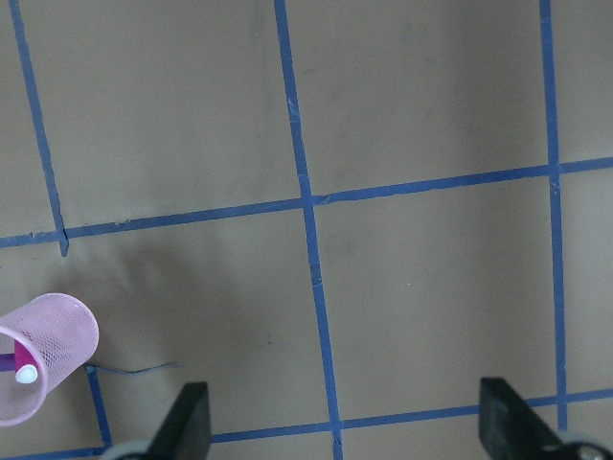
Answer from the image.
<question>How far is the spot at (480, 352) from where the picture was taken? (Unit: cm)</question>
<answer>45.6</answer>
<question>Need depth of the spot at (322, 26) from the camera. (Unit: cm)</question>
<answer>40.7</answer>
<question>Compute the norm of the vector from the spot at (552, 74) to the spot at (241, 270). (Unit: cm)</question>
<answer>34.7</answer>
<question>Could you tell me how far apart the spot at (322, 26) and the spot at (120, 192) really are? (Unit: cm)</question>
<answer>24.8</answer>
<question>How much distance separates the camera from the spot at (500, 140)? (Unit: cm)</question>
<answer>42.1</answer>
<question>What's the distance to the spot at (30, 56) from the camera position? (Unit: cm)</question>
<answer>41.4</answer>
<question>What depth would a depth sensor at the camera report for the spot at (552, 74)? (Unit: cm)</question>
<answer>41.1</answer>
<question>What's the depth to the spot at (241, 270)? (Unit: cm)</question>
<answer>44.6</answer>
